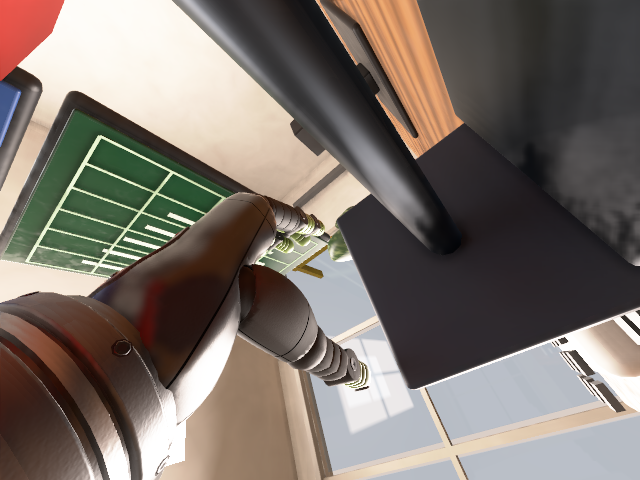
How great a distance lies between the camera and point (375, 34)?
39.5cm

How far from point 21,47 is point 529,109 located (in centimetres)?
14.3

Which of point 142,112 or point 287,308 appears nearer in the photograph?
point 287,308

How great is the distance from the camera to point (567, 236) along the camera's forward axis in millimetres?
118

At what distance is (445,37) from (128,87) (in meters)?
3.17

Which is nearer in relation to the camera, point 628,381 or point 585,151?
point 585,151

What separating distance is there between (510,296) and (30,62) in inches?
134.15

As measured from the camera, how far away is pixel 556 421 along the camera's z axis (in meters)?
1.48

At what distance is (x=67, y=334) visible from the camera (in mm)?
52

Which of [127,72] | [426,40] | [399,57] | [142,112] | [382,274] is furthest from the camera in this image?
[142,112]

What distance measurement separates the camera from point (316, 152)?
710 millimetres

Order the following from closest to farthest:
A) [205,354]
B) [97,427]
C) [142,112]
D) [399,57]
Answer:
[97,427], [205,354], [399,57], [142,112]

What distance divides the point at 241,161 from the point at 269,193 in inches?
26.25

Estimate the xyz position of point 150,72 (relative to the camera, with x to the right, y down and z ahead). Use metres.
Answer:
(-1.528, -1.510, 2.306)

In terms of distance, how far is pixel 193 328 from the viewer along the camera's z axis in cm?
7.1

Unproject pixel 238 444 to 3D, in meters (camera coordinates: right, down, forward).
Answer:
(-0.678, 1.700, 2.126)

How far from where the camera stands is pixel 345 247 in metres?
0.91

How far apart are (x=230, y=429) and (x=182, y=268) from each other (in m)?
2.70

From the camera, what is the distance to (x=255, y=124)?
293.2cm

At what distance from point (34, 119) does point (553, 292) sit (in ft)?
12.09

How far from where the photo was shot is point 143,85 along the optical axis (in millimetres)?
2365

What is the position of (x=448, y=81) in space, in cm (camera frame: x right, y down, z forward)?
(6.3, -7.8, 12.5)

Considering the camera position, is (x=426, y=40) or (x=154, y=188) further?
(x=154, y=188)
